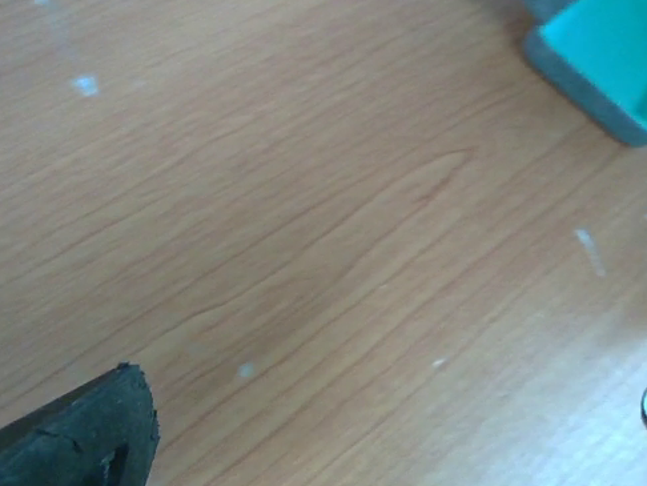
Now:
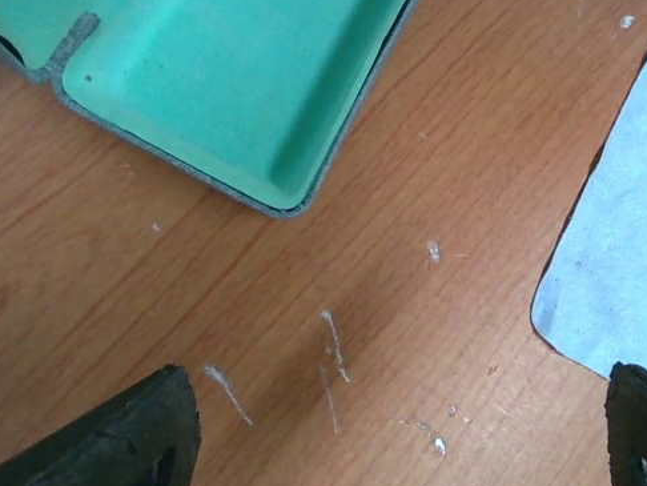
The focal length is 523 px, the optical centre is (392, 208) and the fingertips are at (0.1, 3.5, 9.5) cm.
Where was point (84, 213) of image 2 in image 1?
[517, 116]
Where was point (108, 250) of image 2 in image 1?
[528, 141]
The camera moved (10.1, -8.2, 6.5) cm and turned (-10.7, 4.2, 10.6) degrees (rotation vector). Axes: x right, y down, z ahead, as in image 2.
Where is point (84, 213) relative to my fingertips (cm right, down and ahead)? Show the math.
Same point in image 1: (517, 116)
Lens distortion: small
With the camera's turn undone = (517, 116) rotated by (10.7, -4.2, -10.6) degrees = (454, -6)
Disparity in x = 454 - 84 = 370 px
Pixels from centre = 454 - 392 = 62 px
Depth = (focal length * move right - pixels from centre * move ahead) / disparity = (523 * 10.1 - 62 * 6.5) / 370 = (5282.3 - 403) / 370 = 4879.3 / 370 = 13.2 cm
Right of the camera = (x - centre x) * depth / focal length = (84 - 392) * 13.2 / 523 = -7.8 cm
Down from the camera = (y - centre y) * depth / focal length = (213 - 208) * 13.2 / 523 = 0.1 cm
From the fingertips = (right, down, depth) - fingertips = (-7.8, 0.1, 13.2) - (0.1, 3.5, 9.5) = (-7.9, -3.4, 3.7) cm
Between the fingers? no
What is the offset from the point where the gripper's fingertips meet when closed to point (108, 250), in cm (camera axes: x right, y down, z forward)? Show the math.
Same point in image 1: (528, 141)
Lens distortion: small
With the camera's turn undone = (528, 141) rotated by (10.7, -4.2, -10.6) degrees = (469, 19)
Disparity in x = 469 - 108 = 361 px
Pixels from centre = 469 - 392 = 77 px
Depth = (focal length * move right - pixels from centre * move ahead) / disparity = (523 * 10.1 - 77 * 6.5) / 361 = (5282.3 - 500.5) / 361 = 4781.8 / 361 = 13.2 cm
Right of the camera = (x - centre x) * depth / focal length = (108 - 392) * 13.2 / 523 = -7.2 cm
Down from the camera = (y - centre y) * depth / focal length = (250 - 208) * 13.2 / 523 = 1.1 cm
From the fingertips = (right, down, depth) - fingertips = (-7.2, 1.1, 13.2) - (0.1, 3.5, 9.5) = (-7.3, -2.4, 3.7) cm
Between the fingers? no
